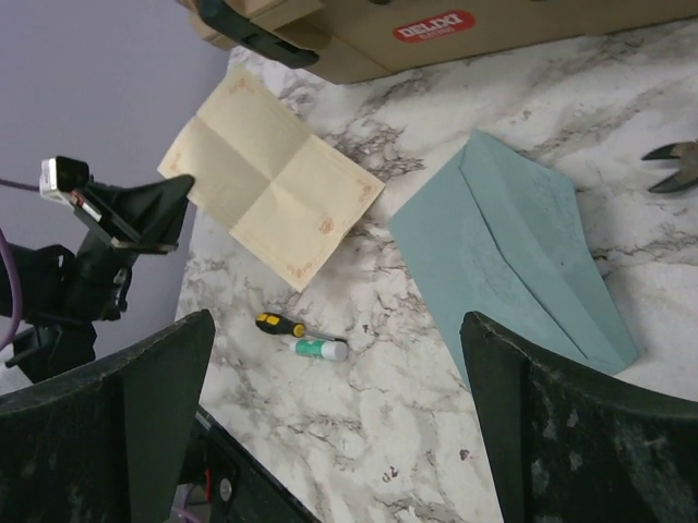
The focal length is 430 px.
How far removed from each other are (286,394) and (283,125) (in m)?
0.32

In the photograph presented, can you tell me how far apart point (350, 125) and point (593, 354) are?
14.23 inches

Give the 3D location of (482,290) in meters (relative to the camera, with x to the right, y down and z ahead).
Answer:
(0.106, 0.021, 0.347)

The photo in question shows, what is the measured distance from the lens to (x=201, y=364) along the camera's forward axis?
0.14 meters

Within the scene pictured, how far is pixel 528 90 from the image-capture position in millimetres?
345

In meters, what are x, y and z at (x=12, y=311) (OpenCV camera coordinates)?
(-0.335, 0.046, 0.417)

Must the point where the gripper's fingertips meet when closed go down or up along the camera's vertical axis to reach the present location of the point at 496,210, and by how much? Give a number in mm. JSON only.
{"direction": "up", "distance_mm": 63}

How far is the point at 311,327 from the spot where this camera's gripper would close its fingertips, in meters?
0.36

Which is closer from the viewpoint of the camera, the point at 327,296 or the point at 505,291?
the point at 505,291

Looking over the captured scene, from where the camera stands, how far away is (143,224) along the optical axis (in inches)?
17.69

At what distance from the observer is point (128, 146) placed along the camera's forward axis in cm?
78.2

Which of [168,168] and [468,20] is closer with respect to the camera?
[468,20]

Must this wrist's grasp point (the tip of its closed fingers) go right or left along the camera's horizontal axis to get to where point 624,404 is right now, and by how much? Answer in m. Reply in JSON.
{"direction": "right", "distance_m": 0.049}

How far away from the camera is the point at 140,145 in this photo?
2.609 feet

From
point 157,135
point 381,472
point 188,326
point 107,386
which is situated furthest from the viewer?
point 157,135

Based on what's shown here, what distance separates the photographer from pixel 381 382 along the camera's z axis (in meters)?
0.41

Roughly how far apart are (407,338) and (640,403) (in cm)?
33.3

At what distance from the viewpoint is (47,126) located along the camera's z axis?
2.301 feet

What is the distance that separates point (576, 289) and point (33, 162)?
81.2cm

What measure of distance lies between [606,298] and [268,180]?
33.7 cm

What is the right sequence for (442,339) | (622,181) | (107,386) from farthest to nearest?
1. (442,339)
2. (622,181)
3. (107,386)

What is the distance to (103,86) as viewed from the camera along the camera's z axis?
74.4cm

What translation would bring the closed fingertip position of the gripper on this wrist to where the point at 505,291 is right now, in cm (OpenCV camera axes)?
(12.5, 0.1, 18.4)

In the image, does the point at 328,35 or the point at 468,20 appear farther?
the point at 328,35

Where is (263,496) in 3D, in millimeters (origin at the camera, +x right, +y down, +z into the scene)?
(-110, 287, 525)

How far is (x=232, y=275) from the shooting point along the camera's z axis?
67.3cm

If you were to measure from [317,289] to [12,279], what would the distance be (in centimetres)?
30.1
